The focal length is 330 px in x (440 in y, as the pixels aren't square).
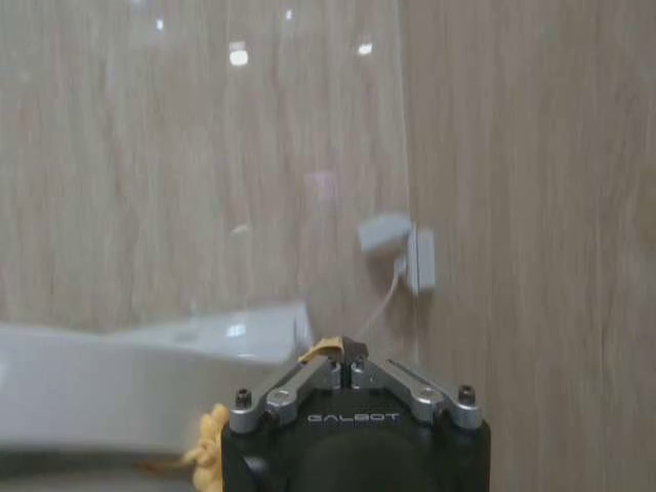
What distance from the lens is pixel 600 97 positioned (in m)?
0.282

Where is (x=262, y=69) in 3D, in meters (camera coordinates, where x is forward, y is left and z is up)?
(0.796, 0.169, 0.325)

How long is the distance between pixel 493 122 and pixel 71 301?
0.891 metres

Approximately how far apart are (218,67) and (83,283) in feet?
1.601

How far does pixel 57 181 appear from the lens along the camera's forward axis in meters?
0.747

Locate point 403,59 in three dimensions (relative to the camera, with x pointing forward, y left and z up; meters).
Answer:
(0.796, -0.170, 0.341)

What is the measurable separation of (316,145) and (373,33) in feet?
0.817

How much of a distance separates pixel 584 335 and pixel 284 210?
0.616 m

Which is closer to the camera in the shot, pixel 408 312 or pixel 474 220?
pixel 474 220

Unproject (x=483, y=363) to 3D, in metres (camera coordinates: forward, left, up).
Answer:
(0.517, -0.236, -0.135)

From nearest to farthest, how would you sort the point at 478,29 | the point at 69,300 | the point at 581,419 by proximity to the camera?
the point at 581,419 < the point at 478,29 < the point at 69,300

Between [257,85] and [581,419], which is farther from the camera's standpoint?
[257,85]

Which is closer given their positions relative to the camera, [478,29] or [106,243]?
[478,29]

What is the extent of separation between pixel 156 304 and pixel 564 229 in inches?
31.10

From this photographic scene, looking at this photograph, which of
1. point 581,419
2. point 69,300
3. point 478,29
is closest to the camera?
point 581,419

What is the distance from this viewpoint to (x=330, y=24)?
2.638 feet

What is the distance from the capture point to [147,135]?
0.770m

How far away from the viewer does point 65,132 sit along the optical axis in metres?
0.751

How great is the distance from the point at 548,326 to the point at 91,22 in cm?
100.2

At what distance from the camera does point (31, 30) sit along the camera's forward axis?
747 mm

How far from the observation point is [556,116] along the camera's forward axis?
13.14 inches

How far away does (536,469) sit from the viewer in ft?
1.320

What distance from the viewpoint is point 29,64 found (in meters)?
0.745
